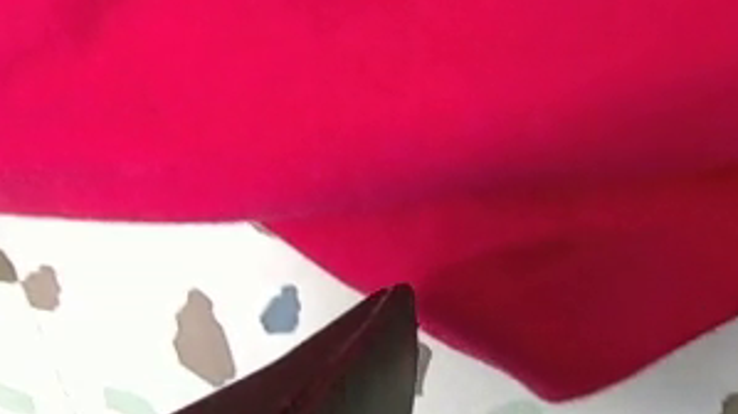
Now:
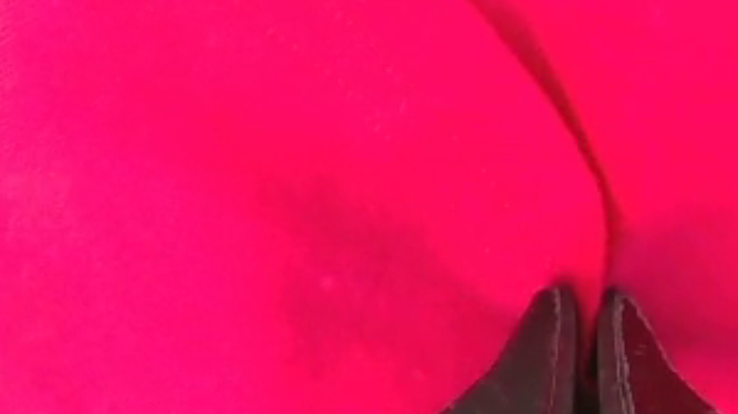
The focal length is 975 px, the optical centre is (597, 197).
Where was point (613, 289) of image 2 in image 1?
moved
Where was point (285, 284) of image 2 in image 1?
out of view
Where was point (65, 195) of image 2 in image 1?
out of view
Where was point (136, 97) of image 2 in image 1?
out of view
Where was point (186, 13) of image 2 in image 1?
out of view
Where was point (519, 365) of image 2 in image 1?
on the gripper
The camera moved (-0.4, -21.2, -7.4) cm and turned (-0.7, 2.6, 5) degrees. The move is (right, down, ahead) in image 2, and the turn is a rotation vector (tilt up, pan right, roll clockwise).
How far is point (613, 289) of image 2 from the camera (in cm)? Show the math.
Match in image 1: it moved, so can't triangulate
Depth by eye ≈ 14.4 cm
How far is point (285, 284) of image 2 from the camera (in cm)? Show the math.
Match in image 1: out of view, so can't triangulate
Depth by eye ≈ 15.2 cm
